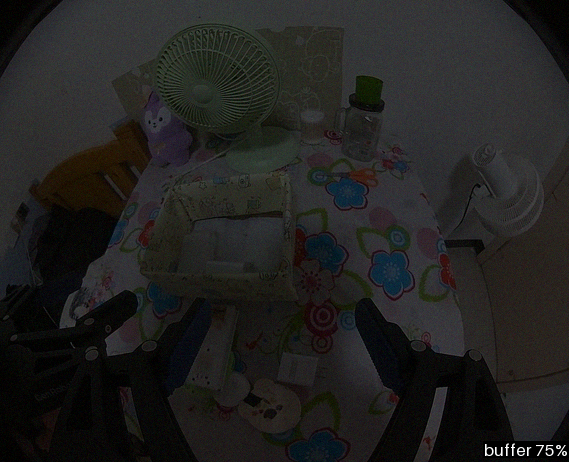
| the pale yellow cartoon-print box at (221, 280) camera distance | 23.1 centimeters. |
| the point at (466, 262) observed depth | 100.3 centimeters. |
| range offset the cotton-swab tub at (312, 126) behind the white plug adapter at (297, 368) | 20.2 centimeters. |
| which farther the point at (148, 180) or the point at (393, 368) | The point at (148, 180). |
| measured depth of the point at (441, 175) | 60.4 centimeters. |
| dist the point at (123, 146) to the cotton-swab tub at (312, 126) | 54.5 centimeters. |
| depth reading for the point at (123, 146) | 48.0 centimeters. |
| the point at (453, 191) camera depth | 65.1 centimeters. |
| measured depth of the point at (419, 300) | 28.2 centimeters. |
